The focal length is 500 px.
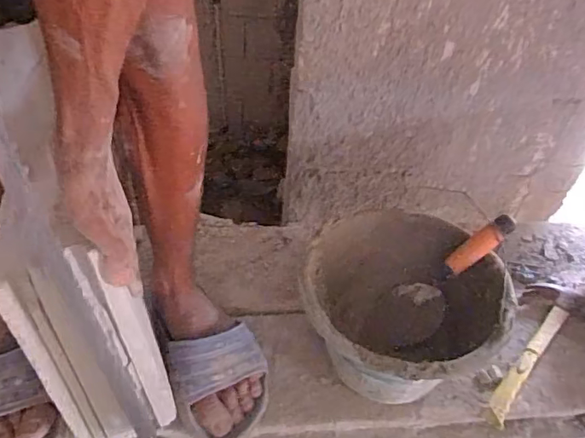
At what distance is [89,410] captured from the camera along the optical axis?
20.49 inches

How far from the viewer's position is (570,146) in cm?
116.5

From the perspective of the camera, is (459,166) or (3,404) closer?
(3,404)

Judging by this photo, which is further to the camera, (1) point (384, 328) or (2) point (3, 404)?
(1) point (384, 328)

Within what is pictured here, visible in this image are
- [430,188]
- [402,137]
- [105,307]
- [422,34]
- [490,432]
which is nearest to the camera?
[105,307]

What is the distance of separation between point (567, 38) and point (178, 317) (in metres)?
0.86

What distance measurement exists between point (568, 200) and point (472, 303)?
39.14 inches

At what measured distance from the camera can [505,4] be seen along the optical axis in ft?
2.85

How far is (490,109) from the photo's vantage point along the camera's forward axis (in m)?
1.04

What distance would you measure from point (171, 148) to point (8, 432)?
14.74 inches

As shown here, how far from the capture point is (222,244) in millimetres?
855

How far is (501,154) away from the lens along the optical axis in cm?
115.1

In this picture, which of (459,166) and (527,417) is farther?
(459,166)

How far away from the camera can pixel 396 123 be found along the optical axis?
41.29 inches

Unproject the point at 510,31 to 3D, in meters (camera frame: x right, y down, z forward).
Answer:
(0.403, -0.348, 0.911)

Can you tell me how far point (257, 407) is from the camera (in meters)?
0.63

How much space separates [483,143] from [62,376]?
3.167 ft

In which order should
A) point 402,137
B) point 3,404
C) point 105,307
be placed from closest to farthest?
point 105,307, point 3,404, point 402,137

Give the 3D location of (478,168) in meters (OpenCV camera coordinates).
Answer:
(0.436, -0.119, 1.159)

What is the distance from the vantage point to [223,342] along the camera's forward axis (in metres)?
0.65

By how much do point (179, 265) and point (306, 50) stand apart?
48.5cm

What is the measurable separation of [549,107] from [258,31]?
162.0 cm

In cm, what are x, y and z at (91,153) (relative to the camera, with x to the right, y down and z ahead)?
(-16.8, -5.5, 43.1)
